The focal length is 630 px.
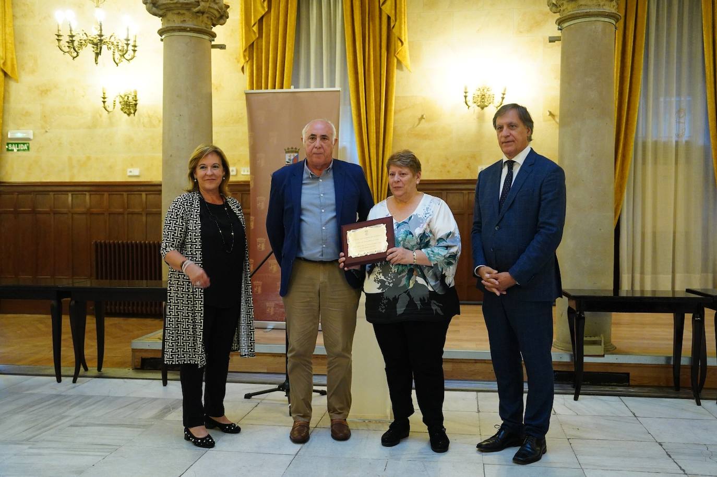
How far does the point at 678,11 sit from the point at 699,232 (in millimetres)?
2785

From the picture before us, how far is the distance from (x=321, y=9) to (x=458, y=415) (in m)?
6.04

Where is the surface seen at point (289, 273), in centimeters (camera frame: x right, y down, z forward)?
(-39, 20, 360)

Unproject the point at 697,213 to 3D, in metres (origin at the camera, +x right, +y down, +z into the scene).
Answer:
(4.27, -0.31, 7.95)

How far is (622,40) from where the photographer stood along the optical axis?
25.7 ft

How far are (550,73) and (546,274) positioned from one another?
5.42 metres

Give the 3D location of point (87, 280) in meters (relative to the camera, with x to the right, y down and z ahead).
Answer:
(-2.37, 0.37, 5.52)

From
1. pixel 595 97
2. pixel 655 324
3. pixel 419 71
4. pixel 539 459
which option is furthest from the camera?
pixel 419 71

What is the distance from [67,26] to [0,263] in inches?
136

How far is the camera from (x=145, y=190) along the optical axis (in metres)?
8.69

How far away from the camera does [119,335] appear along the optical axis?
7.20 m

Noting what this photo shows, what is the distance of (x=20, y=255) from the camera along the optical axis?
8.98 metres

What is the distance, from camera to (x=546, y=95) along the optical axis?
8031 mm

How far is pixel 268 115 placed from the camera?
243 inches

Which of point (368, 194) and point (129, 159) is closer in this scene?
point (368, 194)

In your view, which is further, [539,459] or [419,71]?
[419,71]

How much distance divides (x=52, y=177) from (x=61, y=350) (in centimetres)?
356

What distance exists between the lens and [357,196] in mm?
3664

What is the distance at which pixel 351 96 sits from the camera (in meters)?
8.23

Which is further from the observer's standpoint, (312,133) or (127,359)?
(127,359)

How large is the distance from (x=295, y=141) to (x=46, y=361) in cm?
309

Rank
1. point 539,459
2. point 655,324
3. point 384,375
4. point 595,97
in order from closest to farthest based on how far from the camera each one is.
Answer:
point 539,459 < point 384,375 < point 595,97 < point 655,324

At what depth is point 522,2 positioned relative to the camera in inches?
318
